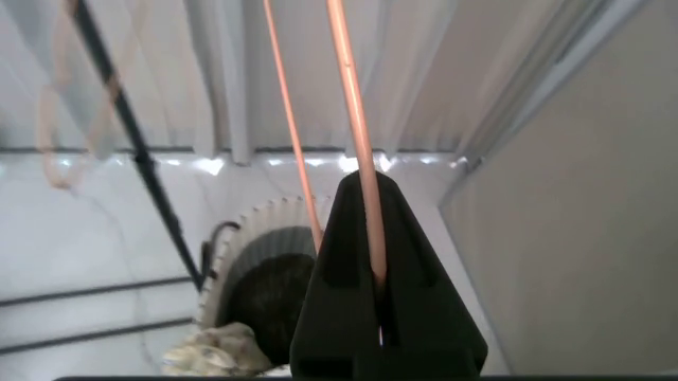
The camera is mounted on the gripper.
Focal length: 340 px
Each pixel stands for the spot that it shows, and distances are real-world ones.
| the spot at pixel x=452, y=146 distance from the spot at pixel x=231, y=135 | 1.07m |
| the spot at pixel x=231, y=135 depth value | 1.34m |
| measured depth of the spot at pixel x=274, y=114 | 1.39m |
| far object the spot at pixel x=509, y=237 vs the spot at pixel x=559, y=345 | the spot at pixel x=509, y=237 |
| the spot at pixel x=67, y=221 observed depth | 1.22m |
